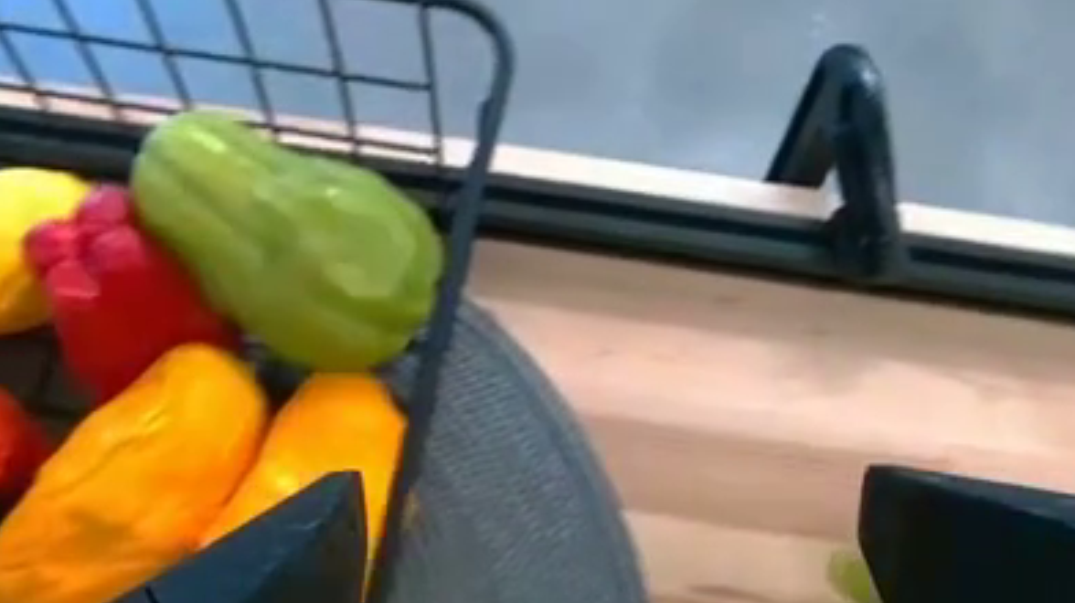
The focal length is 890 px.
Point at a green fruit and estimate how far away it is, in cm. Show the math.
Pixel: (308, 250)
Edge pixels: (244, 330), (313, 157)
Apparent span = √((313 - 244)² + (330 - 157)²) = 186 px
Real span ≈ 6.0 cm
Depth = focal length · real span / apparent span = 890 · 6.0 / 186 = 28.7 cm
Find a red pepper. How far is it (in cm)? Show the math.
Pixel: (124, 297)
Edge pixels: (57, 336), (178, 260)
Apparent span = √((178 - 57)² + (336 - 260)²) = 143 px
Real span ≈ 4.4 cm
Depth = focal length · real span / apparent span = 890 · 4.4 / 143 = 27.4 cm
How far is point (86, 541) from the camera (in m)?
0.263
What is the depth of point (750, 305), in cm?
34.6
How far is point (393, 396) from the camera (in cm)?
31.7
